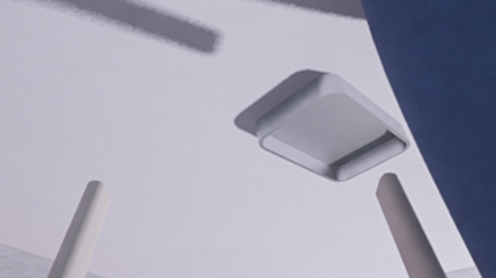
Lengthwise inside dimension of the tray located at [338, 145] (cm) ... 6.0 cm
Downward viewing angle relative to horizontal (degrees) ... 35 degrees
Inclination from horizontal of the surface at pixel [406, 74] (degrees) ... 88 degrees
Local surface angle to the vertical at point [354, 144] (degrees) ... 90 degrees
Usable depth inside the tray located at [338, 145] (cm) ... 0.8 cm
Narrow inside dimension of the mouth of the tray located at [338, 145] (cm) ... 3.9 cm
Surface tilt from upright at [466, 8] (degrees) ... 2 degrees
